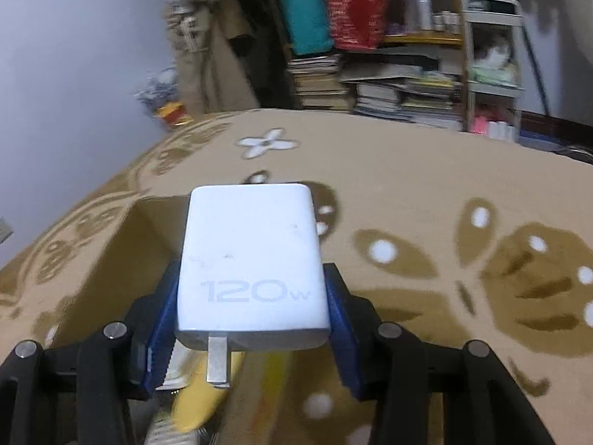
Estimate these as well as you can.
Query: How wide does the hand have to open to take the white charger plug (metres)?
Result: 0.048 m, roughly.
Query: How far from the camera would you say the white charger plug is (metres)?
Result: Somewhere near 0.099 m.
